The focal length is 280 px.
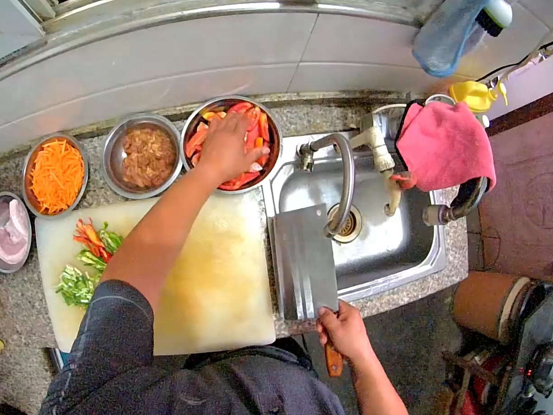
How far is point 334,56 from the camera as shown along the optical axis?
2.012 feet

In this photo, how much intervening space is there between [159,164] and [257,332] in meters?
0.422

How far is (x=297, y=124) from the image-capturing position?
63.9 cm

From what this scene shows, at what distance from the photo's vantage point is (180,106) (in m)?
0.555

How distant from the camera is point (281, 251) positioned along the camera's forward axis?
53.3cm

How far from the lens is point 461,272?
0.709 metres

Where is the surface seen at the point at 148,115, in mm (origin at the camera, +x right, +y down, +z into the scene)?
(-264, -195, 524)

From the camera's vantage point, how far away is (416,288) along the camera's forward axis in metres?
0.672

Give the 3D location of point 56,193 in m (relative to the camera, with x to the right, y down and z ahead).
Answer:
(-0.486, -0.030, 0.484)

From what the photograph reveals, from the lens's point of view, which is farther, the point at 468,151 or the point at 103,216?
the point at 103,216

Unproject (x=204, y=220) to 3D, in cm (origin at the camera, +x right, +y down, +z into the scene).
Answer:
(-14.7, 2.7, 56.5)

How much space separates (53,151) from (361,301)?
827 mm

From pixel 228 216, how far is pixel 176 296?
0.665 ft

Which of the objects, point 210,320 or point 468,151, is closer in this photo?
point 468,151

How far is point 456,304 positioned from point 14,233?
2295 mm

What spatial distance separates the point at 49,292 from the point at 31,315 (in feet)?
0.406

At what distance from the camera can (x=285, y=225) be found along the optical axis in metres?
0.543

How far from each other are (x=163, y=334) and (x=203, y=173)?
13.92 inches

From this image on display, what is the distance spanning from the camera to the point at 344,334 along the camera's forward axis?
418 mm

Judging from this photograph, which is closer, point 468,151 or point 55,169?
point 468,151

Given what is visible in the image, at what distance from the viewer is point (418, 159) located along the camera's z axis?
19.06 inches
